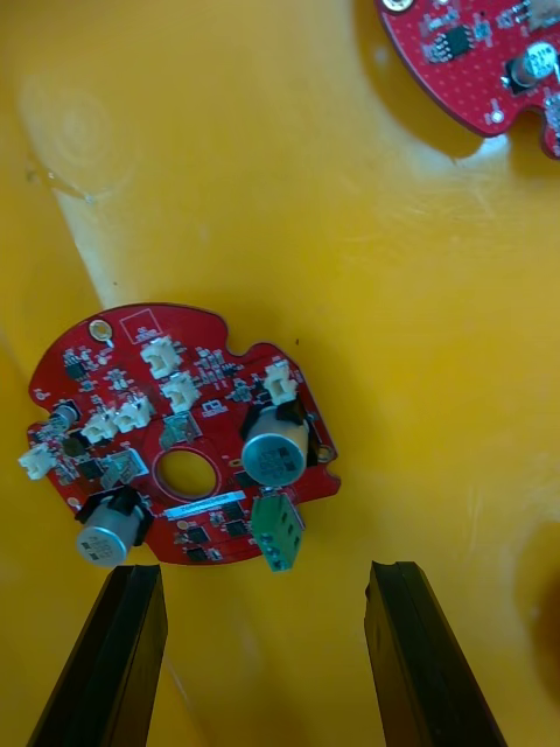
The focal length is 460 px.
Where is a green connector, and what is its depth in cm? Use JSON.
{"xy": [277, 528], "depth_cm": 12.7}
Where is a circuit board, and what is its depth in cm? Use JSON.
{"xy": [131, 390], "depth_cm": 12.8}
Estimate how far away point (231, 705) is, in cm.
17.0
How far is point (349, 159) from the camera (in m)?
0.113
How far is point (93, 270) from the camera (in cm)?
13.3
